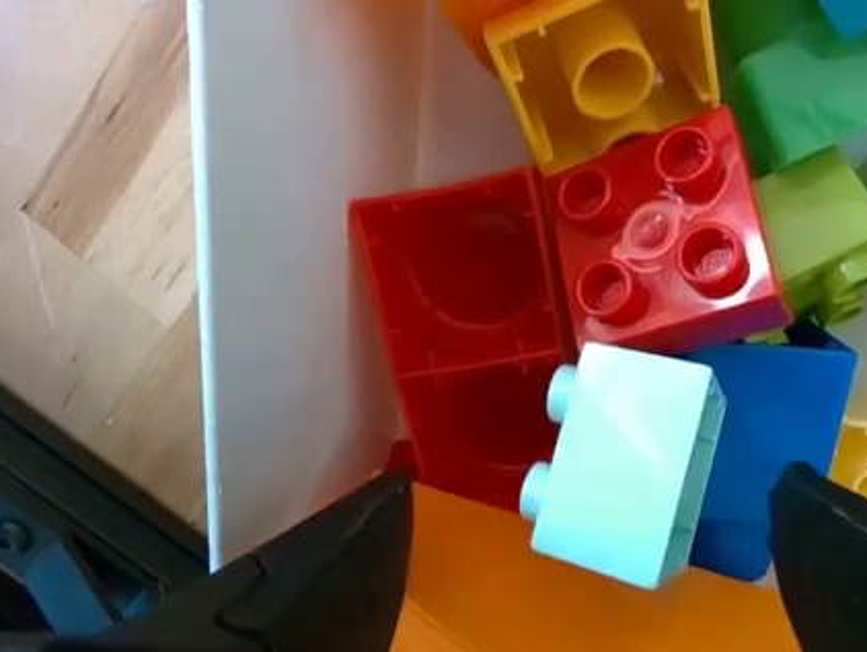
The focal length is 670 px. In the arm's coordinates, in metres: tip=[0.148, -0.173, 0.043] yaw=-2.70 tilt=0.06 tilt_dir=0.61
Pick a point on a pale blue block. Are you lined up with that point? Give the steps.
Pale blue block: pixel (627, 467)
Where the gripper would land: (587, 492)
Offset right in the image ≈ 0.005 m
Offset up in the image ≈ 0.012 m
Image right, in the arm's axes = (cos(yaw), sin(yaw)) = (cos(-2.70), sin(-2.70)) = (-0.904, -0.427)
Image up, in the arm's axes = (-sin(yaw), cos(yaw)) = (0.427, -0.904)
Move = offset right × image right + offset up × image up = 0.005 × (-0.904, -0.427) + 0.012 × (0.427, -0.904) = (0.001, -0.013) m
Goal = tip + move = (0.148, -0.173) + (0.001, -0.013) = (0.149, -0.186) m
Length of the move = √(0.001² + (-0.013)²) = 0.013 m
Lined up (within 0.02 m)? 0.013 < 0.02, so yes
